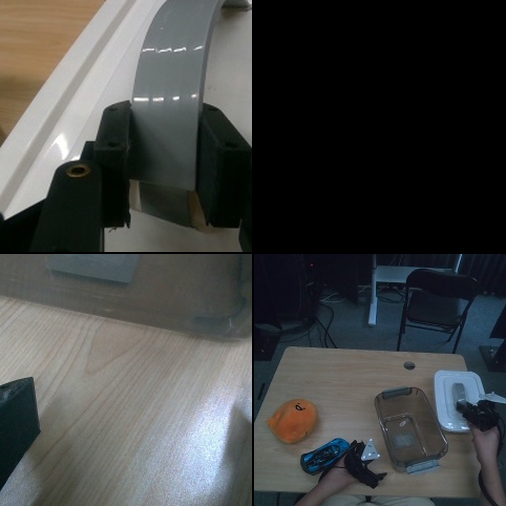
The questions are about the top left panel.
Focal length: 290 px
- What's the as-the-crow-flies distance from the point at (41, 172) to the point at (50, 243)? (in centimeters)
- 8 centimeters
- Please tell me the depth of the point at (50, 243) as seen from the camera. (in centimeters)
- 5 centimeters
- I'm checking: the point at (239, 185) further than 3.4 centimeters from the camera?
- yep
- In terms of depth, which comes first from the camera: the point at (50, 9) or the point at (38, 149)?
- the point at (38, 149)
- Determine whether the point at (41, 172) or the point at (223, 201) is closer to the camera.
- the point at (223, 201)
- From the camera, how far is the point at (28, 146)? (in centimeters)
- 13 centimeters
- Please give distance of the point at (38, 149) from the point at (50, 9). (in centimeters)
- 30 centimeters
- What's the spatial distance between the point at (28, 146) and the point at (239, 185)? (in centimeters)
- 10 centimeters
